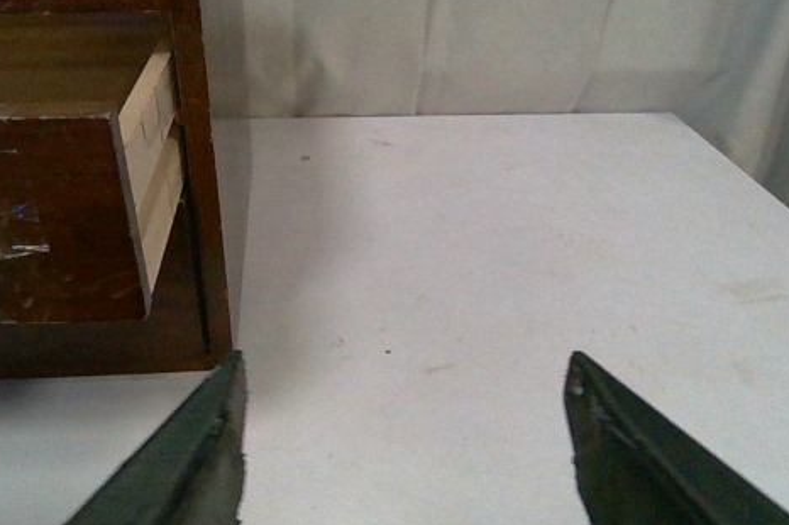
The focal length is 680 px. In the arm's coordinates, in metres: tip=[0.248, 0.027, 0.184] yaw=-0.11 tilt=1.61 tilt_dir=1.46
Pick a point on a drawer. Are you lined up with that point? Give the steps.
Drawer: pixel (34, 122)
Going straight down, the gripper lands: below the picture
Gap right in the picture ≈ -0.096 m
Gap up in the picture ≈ 0.108 m
Picture right, in the arm's axes = (cos(yaw), sin(yaw)) = (cos(-0.11), sin(-0.11)) = (0.994, -0.110)
Picture up, in the arm's axes = (-sin(yaw), cos(yaw)) = (0.110, 0.994)
Move = gap right × picture right + gap up × picture up = -0.096 × (0.994, -0.110) + 0.108 × (0.110, 0.994) = (-0.084, 0.118) m
New position = tip + move = (0.248, 0.027) + (-0.084, 0.118) = (0.164, 0.145) m
Length of the move = √((-0.084)² + 0.118²) = 0.145 m
Lined up (within 0.02 m)? 0.145 ≥ 0.02, so no
